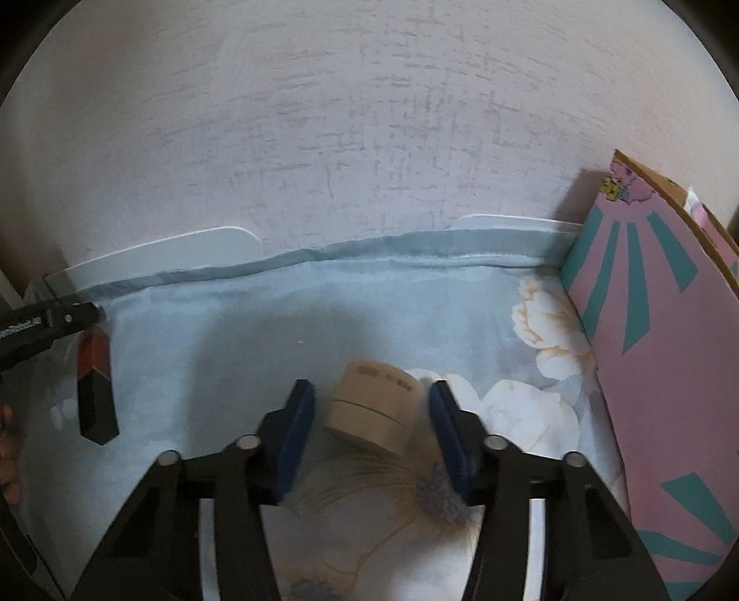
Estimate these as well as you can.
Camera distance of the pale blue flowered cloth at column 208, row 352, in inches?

Estimated at 5.3 inches.

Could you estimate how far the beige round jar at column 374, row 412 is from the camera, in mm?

The beige round jar at column 374, row 412 sits about 99 millimeters away.

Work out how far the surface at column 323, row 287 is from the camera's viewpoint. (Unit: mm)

Around 160 millimeters.

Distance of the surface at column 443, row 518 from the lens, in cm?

It's about 9.0 centimeters away.

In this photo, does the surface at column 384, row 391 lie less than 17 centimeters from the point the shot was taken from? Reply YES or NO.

YES

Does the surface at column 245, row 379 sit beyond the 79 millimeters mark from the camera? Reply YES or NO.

YES

